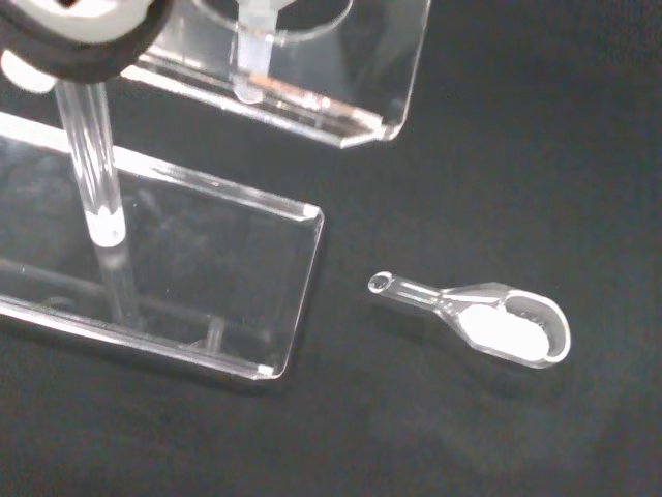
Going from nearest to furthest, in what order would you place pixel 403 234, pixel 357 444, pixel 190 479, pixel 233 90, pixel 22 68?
1. pixel 233 90
2. pixel 22 68
3. pixel 190 479
4. pixel 357 444
5. pixel 403 234

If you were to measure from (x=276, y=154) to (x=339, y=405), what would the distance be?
143mm

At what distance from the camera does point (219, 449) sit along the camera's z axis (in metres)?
0.279

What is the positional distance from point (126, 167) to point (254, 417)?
0.144 m

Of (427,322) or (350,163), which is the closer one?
(427,322)

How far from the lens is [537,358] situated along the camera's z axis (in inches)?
12.75

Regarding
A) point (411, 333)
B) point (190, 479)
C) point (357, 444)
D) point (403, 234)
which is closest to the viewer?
point (190, 479)

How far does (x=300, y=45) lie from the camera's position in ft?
0.498

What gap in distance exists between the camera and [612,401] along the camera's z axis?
0.331 metres

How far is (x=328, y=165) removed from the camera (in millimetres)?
358

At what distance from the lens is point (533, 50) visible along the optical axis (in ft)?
1.427

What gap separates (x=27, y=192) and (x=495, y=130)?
0.268m

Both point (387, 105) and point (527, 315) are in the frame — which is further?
point (527, 315)

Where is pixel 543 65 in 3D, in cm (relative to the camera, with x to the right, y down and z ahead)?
(14.1, -12.4, 43.0)

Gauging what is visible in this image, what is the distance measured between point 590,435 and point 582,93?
0.748 ft

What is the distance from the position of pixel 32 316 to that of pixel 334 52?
0.205 m

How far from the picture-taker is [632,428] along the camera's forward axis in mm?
326

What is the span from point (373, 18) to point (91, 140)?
126 millimetres

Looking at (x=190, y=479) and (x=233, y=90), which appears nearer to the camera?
(x=233, y=90)

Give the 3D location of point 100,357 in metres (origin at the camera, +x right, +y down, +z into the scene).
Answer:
(-0.104, 0.049, 0.285)

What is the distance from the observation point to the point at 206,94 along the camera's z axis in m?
0.149

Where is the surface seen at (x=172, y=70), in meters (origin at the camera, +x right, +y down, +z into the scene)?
(-0.037, -0.041, 0.146)

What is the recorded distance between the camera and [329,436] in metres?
0.292
